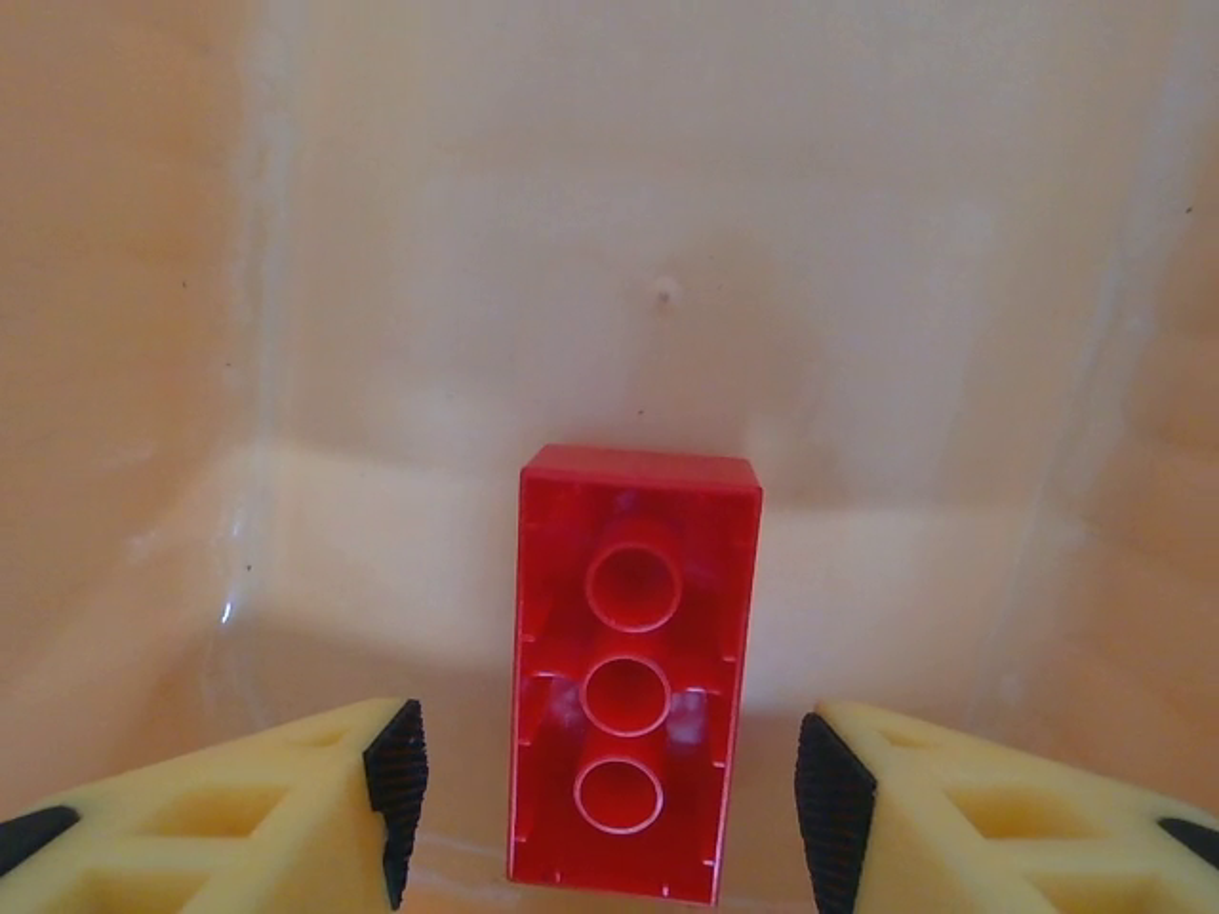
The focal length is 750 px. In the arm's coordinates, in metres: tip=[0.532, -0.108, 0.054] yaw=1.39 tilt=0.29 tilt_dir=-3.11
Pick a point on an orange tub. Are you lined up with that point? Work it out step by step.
Orange tub: at (572, 229)
Where the gripper would land: (614, 699)
Error right in the picture ~ -0.007 m
Error up in the picture ~ 0.066 m
Picture right, in the arm's axes = (cos(yaw), sin(yaw)) = (cos(1.39), sin(1.39)) = (0.180, 0.984)
Picture up, in the arm's axes = (-sin(yaw), cos(yaw)) = (-0.984, 0.180)
Move = error right * picture right + error up * picture up = -0.007 * (0.180, 0.984) + 0.066 * (-0.984, 0.180) = (-0.066, 0.005) m
Goal = tip + move = (0.532, -0.108) + (-0.066, 0.005) = (0.466, -0.103) m
Distance to move = sqrt((-0.066)**2 + 0.005**2) = 0.066 m
Lined up (within 0.02 m)? 0.066 >= 0.02, so no
